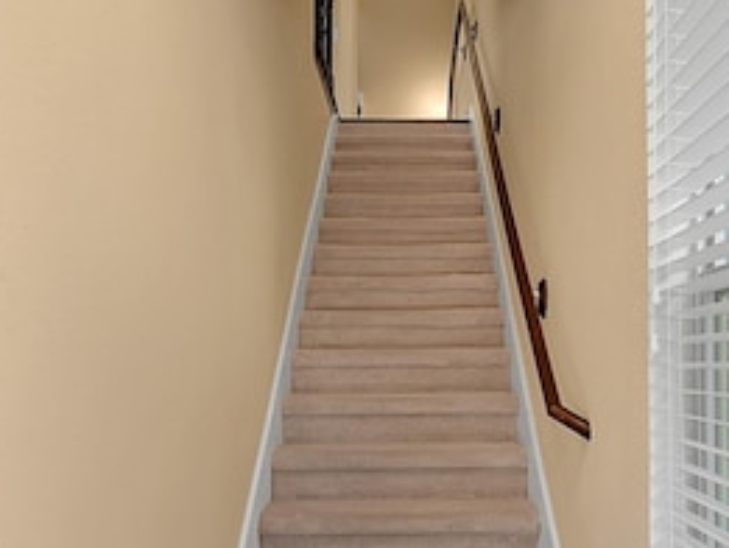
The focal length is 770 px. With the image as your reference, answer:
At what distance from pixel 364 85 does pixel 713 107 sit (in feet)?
25.1

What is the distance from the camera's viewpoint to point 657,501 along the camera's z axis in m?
1.50

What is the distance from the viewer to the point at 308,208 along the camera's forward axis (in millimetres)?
4143

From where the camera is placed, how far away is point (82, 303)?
1384mm

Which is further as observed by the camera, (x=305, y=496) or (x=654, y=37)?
(x=305, y=496)

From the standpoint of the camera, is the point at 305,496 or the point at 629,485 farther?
the point at 305,496

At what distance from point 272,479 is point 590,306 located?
1485 millimetres

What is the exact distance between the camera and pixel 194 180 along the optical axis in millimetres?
2141

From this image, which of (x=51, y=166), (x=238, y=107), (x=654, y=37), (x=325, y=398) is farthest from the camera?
(x=325, y=398)

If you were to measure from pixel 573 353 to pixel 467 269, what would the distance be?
71.8 inches

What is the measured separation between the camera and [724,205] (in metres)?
1.28

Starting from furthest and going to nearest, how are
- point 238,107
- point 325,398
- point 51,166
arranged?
point 325,398 > point 238,107 > point 51,166

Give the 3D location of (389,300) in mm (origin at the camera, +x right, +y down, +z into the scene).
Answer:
(136, 151, 3881)

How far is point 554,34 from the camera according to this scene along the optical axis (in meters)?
2.65

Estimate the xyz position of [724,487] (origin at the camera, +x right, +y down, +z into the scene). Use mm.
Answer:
(629, 373, 1273)

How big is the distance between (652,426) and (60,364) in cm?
113

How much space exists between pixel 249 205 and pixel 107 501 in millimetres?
1544

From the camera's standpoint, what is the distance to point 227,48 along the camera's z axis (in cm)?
261

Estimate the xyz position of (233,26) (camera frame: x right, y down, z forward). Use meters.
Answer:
(-0.42, -0.80, 2.70)

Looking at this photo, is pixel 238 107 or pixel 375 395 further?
pixel 375 395

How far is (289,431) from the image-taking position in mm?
3222

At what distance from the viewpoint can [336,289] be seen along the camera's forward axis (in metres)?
3.99

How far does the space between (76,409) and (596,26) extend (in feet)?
5.19
